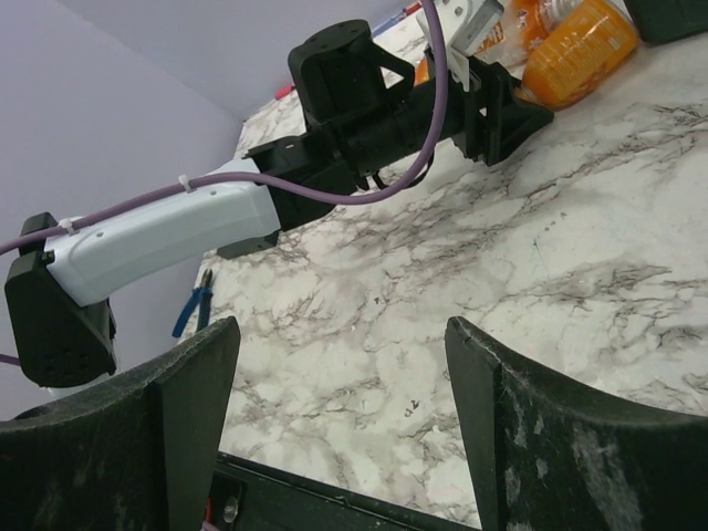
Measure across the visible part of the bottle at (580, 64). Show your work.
Physical span ≈ 6.5 cm
Edges: (551, 35), (599, 83)
Span in pixels = √((599 − 551)² + (83 − 35)²) = 68 px
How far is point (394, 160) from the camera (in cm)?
39.6
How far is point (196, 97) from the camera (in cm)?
101.2
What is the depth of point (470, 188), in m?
0.485
